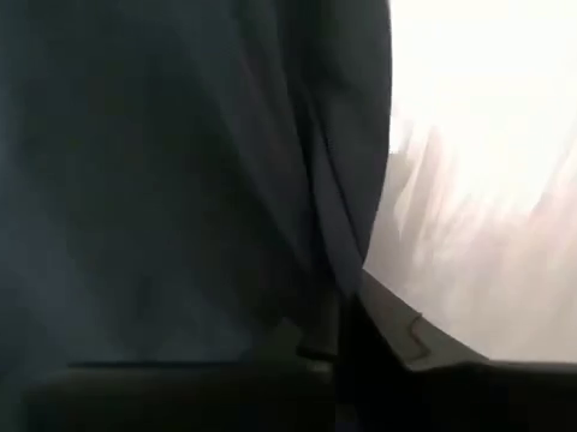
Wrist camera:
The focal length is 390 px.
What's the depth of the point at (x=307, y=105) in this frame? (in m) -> 0.108
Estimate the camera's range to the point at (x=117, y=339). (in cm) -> 11.9
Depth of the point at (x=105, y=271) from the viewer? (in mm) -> 116
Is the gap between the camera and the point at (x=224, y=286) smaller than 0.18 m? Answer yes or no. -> yes
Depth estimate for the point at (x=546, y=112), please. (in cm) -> 10.9
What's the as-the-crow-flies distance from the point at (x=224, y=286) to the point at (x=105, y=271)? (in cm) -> 3.5
